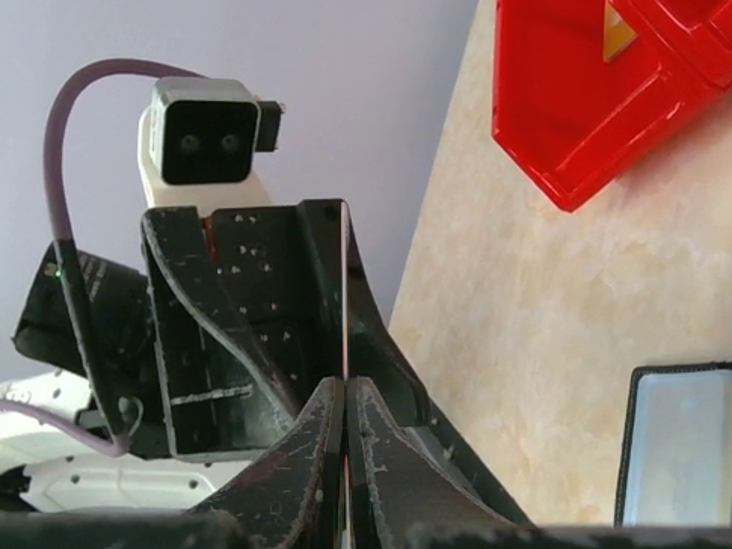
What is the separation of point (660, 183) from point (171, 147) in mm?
260

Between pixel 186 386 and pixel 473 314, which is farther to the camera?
pixel 473 314

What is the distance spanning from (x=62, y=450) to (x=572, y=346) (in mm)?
348

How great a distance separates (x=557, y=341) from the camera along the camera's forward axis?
42.6 centimetres

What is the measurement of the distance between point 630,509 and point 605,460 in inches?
1.63

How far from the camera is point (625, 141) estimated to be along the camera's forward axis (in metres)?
0.34

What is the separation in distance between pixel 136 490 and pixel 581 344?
14.15 inches

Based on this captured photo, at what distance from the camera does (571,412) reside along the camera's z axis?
1.284 ft

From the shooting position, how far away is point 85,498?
52.1 centimetres

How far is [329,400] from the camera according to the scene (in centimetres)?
12.3

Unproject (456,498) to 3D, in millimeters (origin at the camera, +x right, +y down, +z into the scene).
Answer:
(11, 27, 78)

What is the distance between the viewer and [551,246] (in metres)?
0.46

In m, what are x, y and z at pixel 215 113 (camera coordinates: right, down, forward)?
(-0.064, -0.068, 0.279)

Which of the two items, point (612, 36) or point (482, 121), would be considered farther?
point (482, 121)

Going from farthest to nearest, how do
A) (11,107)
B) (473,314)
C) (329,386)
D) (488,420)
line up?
(11,107), (473,314), (488,420), (329,386)

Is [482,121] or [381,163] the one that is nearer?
[482,121]

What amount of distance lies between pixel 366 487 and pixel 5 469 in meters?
0.49

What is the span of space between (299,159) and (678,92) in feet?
1.84

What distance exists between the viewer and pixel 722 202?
31.2 cm

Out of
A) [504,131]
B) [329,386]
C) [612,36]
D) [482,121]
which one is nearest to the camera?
[329,386]

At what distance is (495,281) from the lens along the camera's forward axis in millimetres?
537

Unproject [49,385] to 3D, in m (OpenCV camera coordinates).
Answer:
(-0.217, 0.076, 0.443)

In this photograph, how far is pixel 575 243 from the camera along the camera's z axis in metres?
0.43
